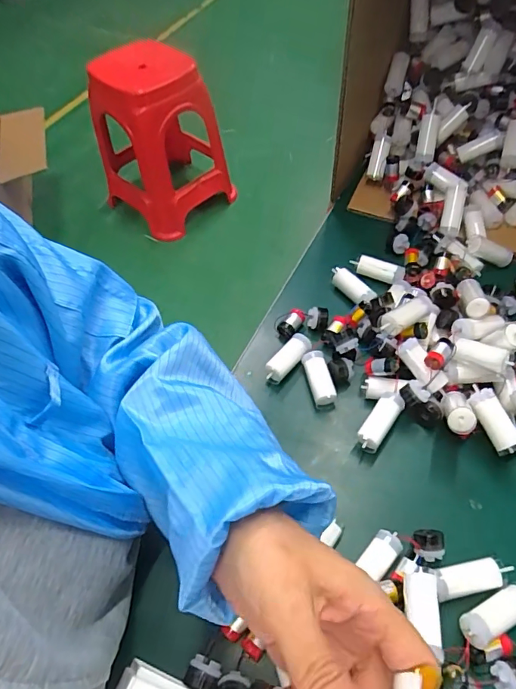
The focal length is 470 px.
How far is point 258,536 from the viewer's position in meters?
0.220

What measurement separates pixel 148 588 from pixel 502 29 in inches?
25.20

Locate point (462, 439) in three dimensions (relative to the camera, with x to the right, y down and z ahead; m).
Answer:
(0.175, 0.082, 0.383)

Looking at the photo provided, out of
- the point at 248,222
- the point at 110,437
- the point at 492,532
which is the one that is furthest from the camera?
the point at 248,222

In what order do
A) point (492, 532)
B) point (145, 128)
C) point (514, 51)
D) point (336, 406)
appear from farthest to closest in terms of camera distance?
point (145, 128) > point (514, 51) > point (336, 406) > point (492, 532)

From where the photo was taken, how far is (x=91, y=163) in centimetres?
163.0

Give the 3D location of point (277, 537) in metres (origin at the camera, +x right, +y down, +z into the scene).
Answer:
(0.010, 0.094, 0.221)

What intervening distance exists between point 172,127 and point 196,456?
1.688m

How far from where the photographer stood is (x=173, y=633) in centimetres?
32.2

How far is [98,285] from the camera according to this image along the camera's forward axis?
0.345 metres

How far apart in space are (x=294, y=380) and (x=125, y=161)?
145.9 cm

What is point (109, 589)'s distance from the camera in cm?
27.1

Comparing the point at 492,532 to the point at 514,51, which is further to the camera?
the point at 514,51

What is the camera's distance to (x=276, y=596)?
195mm

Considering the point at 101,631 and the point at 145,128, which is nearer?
the point at 101,631

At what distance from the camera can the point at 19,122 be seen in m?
1.718

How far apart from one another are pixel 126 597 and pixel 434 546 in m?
0.211

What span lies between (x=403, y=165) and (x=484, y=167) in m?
0.093

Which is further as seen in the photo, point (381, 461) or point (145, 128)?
point (145, 128)

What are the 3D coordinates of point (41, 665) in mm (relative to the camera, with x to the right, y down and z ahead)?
(-93, 140, 202)

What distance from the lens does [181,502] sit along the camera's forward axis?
0.236 meters

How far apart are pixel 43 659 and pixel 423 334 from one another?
1.128 feet

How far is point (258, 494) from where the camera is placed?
0.224 meters
